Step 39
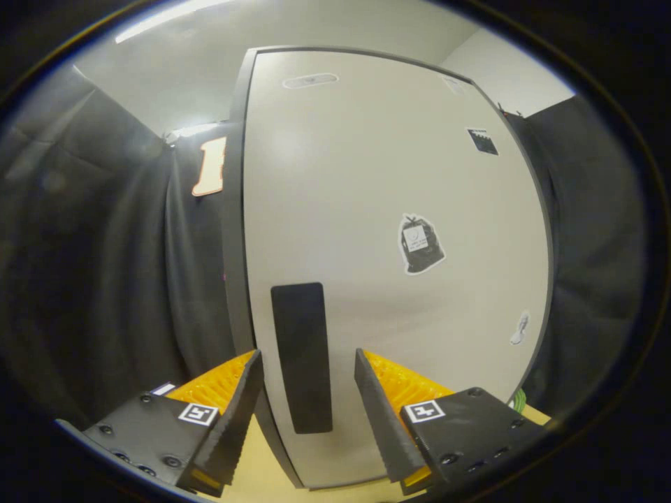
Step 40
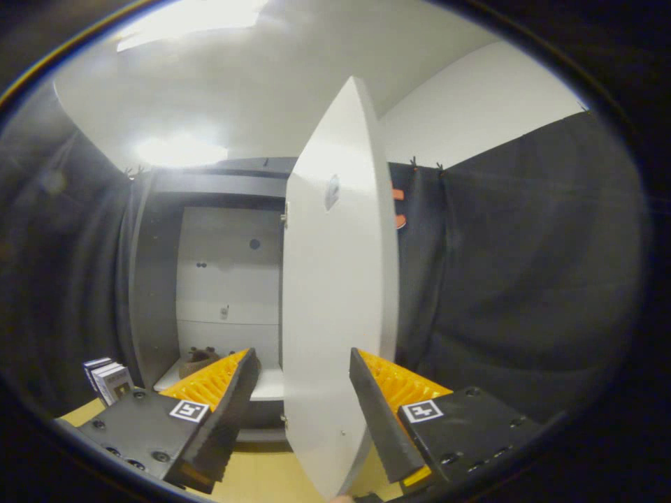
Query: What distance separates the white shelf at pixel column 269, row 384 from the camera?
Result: 44.6 centimeters
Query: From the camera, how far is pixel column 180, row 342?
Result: 56.9 centimeters
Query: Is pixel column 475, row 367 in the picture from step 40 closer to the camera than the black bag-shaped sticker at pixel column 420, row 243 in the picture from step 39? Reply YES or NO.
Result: NO
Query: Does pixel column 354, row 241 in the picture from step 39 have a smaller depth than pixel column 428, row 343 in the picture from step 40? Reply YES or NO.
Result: YES
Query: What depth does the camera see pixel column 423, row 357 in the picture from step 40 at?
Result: 85.9 centimeters
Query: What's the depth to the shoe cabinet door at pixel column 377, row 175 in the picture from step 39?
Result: 16.1 centimeters
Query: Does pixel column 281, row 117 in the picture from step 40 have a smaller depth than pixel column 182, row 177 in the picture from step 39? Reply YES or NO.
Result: NO
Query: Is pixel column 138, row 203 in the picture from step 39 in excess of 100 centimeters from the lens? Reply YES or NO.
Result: NO
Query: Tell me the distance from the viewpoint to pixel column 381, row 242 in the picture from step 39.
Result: 15.5 centimeters
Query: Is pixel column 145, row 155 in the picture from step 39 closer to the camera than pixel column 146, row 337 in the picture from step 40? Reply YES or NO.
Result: NO
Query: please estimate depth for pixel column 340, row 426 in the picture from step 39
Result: 12.9 centimeters
